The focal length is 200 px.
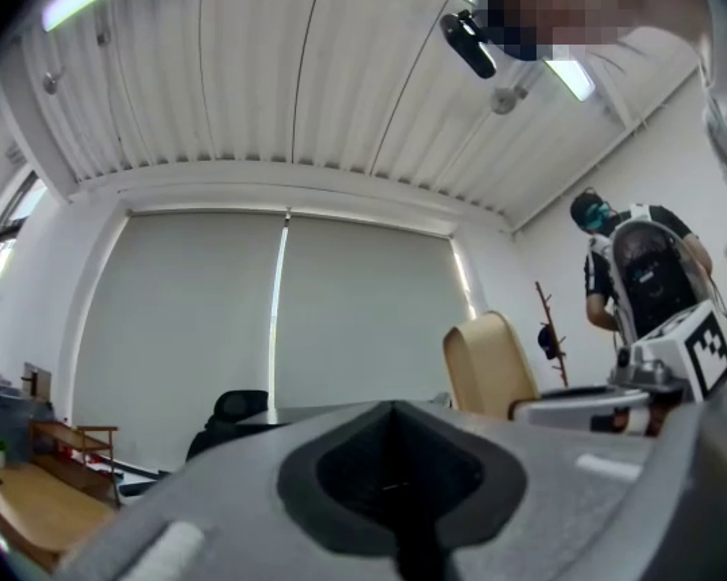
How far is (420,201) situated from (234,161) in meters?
1.95

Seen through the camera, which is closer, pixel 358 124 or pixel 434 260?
pixel 358 124

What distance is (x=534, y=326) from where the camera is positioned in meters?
1.88

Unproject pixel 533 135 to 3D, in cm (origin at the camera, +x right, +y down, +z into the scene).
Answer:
(164.1, -159.6, 136.0)

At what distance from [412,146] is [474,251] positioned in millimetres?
1290

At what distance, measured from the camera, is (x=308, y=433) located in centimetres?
7.0

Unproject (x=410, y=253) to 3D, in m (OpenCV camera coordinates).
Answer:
(0.487, -0.396, 2.091)

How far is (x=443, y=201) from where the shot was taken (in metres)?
2.16

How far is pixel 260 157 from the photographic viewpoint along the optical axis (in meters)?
1.69

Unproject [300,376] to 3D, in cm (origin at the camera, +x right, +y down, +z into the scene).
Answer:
(-44.7, 59.4, 133.2)

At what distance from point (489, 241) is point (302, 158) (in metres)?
2.33

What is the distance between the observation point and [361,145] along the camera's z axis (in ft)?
5.48

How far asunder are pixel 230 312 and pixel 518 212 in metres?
3.52

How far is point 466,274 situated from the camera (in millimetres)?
2106

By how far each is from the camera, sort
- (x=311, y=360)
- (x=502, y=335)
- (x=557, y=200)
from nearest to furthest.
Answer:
1. (x=502, y=335)
2. (x=311, y=360)
3. (x=557, y=200)

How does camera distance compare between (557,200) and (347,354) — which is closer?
(347,354)

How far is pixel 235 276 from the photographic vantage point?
1537 millimetres

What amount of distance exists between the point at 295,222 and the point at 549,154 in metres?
2.84

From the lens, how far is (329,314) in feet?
5.20

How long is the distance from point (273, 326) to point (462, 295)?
1851mm

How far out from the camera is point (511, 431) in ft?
0.18

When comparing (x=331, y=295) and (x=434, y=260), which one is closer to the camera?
(x=331, y=295)

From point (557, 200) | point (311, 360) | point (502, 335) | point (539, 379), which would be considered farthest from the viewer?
point (557, 200)
